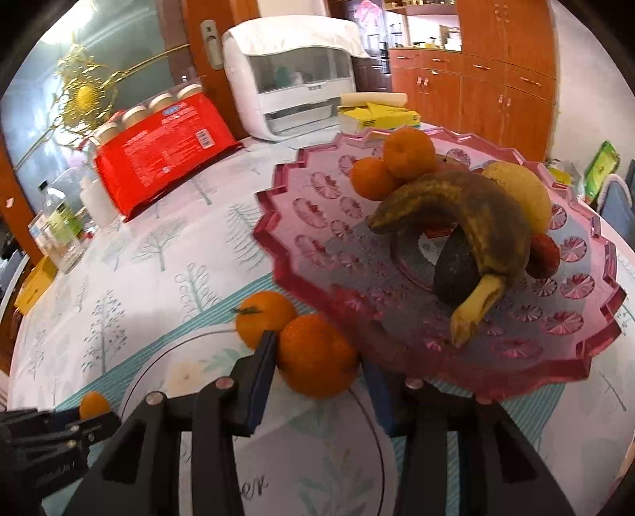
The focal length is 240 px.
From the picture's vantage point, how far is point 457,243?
0.423ft

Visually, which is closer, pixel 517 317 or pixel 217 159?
pixel 517 317

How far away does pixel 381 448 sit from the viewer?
10.2cm

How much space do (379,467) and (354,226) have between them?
0.566 feet

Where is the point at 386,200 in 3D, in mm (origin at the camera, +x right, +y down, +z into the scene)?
(53, -57, 177)

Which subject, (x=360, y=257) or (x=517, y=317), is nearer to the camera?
(x=517, y=317)

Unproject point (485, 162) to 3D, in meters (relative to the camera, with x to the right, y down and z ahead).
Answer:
(0.183, -0.121, 0.197)

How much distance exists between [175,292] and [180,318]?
0.036 metres

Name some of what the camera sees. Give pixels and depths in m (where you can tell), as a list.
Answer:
- white appliance (293,79): 0.375 m
- dimpled mandarin (317,355): 0.106 m
- pink glass fruit plate (516,369)

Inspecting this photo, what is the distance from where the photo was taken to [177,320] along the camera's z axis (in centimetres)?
18.1

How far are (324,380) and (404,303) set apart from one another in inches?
2.61

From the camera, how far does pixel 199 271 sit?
218mm

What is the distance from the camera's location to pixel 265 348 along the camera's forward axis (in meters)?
0.102

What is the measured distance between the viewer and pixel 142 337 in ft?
0.564

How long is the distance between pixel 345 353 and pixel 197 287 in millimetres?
158

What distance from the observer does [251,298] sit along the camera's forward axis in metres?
0.144

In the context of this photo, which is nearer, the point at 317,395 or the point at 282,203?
the point at 317,395

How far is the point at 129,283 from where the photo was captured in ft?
0.744
